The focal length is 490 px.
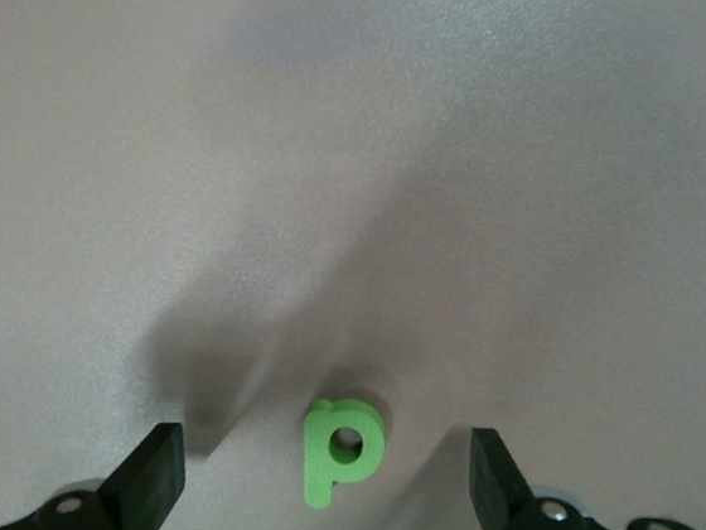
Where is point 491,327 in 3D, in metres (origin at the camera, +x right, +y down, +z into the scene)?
(0.043, 0.019, 0.150)

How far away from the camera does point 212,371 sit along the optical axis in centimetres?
15.2

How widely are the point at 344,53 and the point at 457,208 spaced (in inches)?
2.17

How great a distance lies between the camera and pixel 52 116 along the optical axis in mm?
142

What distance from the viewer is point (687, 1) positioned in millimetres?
137

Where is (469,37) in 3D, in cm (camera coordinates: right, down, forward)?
(3.3, -6.5, 13.8)

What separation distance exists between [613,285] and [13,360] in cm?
18.7

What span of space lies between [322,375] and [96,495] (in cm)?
6.7

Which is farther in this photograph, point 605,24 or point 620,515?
point 620,515

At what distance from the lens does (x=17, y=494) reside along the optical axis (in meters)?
0.159

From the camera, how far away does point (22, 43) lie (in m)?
0.139

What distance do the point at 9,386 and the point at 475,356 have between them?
147mm

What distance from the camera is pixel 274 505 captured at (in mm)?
159

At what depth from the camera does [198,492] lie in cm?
15.9

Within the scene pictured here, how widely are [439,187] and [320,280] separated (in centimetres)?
4.5

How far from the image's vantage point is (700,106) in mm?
141

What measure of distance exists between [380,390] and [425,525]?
0.164 feet

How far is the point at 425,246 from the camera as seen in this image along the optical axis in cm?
14.7

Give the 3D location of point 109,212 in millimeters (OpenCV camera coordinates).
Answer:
(-72, -16, 145)
